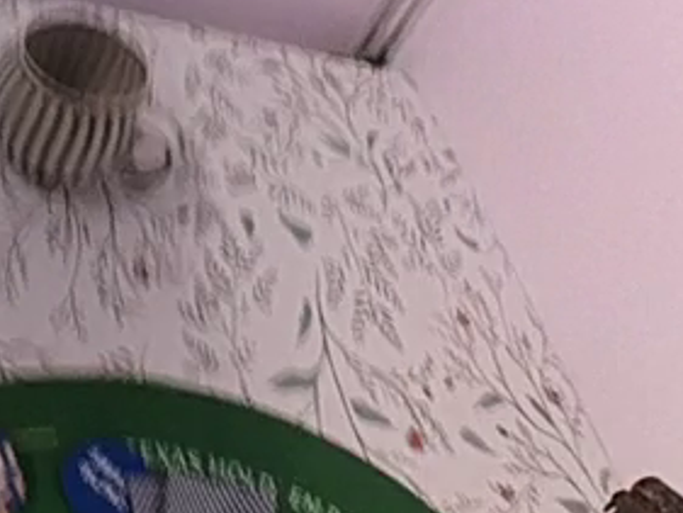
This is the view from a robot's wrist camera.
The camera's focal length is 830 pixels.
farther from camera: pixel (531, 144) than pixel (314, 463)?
Yes
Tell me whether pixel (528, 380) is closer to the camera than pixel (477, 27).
Yes
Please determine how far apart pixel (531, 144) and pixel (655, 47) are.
0.148 meters
